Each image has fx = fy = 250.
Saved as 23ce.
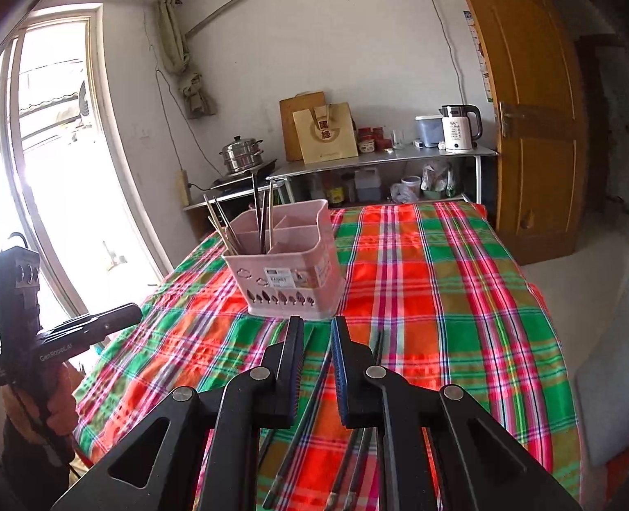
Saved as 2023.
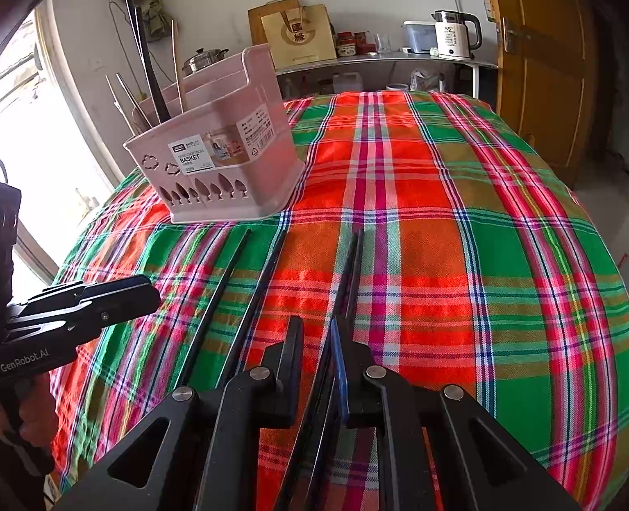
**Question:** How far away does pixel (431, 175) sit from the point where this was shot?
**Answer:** 200 mm.

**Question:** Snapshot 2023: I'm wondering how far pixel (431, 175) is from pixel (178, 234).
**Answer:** 250 mm.

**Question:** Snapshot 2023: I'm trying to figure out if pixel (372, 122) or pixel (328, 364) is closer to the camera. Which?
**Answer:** Pixel (328, 364).

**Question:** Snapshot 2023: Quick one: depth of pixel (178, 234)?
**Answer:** 230 mm.

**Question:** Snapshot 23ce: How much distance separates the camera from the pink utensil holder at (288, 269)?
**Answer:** 313 mm.

